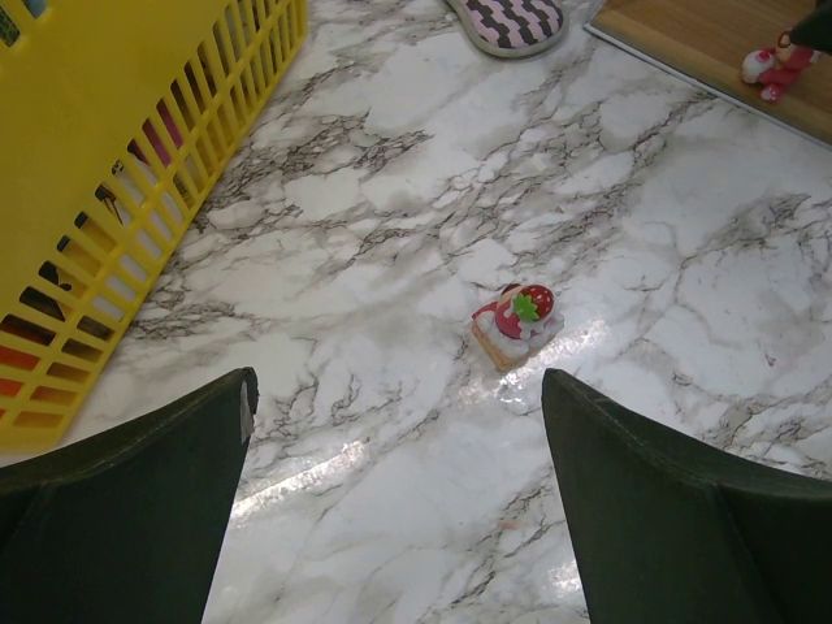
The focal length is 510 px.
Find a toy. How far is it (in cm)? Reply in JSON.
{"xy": [512, 328], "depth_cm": 31.0}
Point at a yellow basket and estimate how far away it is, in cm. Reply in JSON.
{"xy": [131, 100], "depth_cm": 25.5}
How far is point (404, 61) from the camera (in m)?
0.439
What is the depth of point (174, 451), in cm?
10.1
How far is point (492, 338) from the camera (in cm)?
32.6
